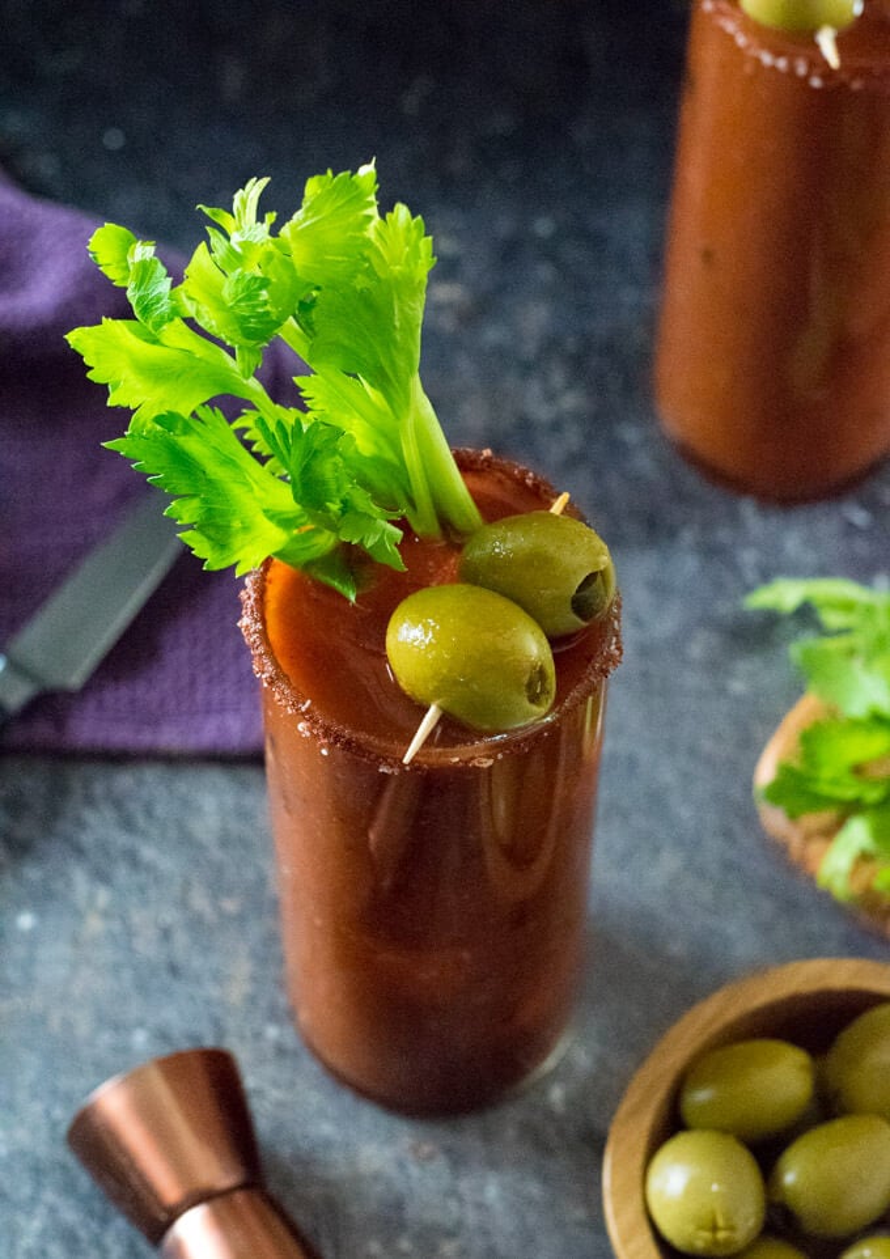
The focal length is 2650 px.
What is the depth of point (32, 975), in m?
0.595
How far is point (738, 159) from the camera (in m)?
0.620
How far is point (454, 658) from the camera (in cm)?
45.5
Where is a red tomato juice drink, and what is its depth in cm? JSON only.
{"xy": [426, 839], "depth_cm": 49.2}
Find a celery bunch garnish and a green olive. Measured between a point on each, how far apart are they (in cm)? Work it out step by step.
Celery bunch garnish: at (343, 401), depth ≈ 46.6 cm
Green olive: at (471, 656), depth ≈ 45.4 cm
Gap in the image plane ≈ 5.0 cm
Depth gap = 46.6 - 45.4 = 1.2 cm
Straight-line distance = √(gap in the image plane² + depth gap²) = √(5.0² + 1.2²) = 5.1 cm
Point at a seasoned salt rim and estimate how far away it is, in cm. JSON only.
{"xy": [427, 753], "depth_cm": 47.1}
